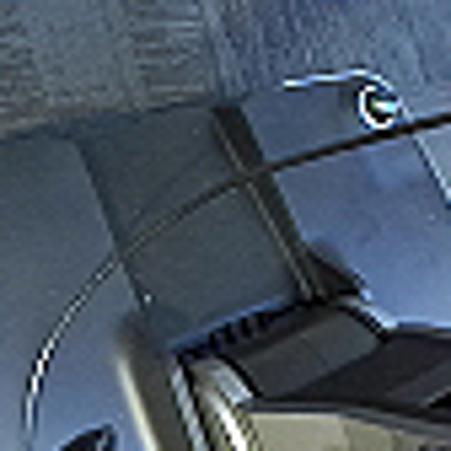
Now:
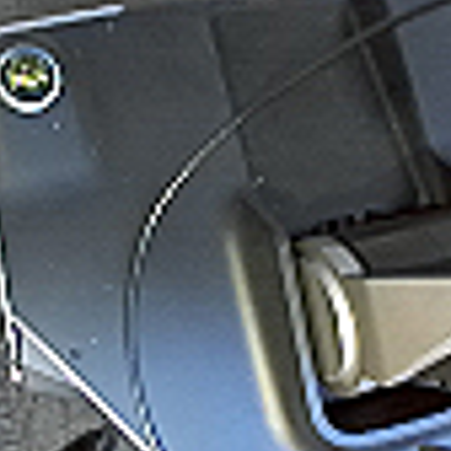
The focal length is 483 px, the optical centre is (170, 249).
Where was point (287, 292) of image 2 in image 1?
[185, 420]
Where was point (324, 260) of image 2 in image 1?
[214, 386]
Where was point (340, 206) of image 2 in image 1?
[232, 312]
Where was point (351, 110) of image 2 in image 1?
[229, 216]
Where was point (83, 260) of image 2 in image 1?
out of view
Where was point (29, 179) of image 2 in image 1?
out of view
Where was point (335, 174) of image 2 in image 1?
[222, 281]
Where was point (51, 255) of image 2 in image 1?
out of view
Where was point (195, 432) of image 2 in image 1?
out of view
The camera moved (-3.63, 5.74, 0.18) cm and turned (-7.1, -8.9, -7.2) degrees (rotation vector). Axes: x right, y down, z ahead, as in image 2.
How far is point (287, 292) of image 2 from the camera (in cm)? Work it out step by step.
In image 1: (185, 420)
Lens distortion: small
Corrected for the turn = (185, 420) rotated by (7.1, 8.9, 7.2) degrees = (242, 362)
Parallax in y = 362 − 292 = 70 px
Pixels from centre = 362 − 249 = 113 px
Depth = (focal length × move down − pixels from centre × move ahead) / parallax = (483 × 5.74 − 113 × 0.18) / 70 = (2772.42 − 20.34) / 70 = 2752.08 / 70 = 39.3 cm
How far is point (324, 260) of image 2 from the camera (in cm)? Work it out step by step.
In image 1: (214, 386)
Lens distortion: small
Corrected for the turn = (214, 386) rotated by (7.1, 8.9, 7.2) degrees = (275, 335)
Parallax in y = 335 − 260 = 75 px
Pixels from centre = 335 − 249 = 86 px
Depth = (focal length × move down − pixels from centre × move ahead) / parallax = (483 × 5.74 − 86 × 0.18) / 75 = (2772.42 − 15.48) / 75 = 2756.94 / 75 = 36.8 cm
